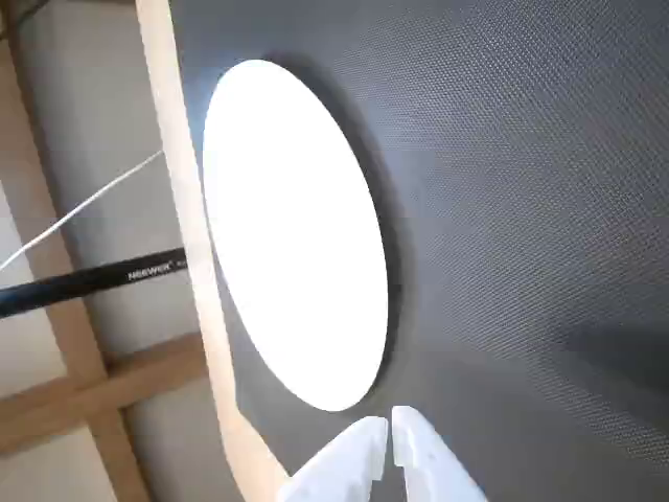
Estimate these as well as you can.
1. What is the distance between the camera and point (419, 93)?
From the lens, point (419, 93) is about 15.1 cm away.
2. what is distance of point (419, 128) to the camera
The depth of point (419, 128) is 15.6 cm.
3. Point (419, 93) from point (419, 128), distance?
In the real scene, point (419, 93) and point (419, 128) are separated by 1.0 cm, point to point.
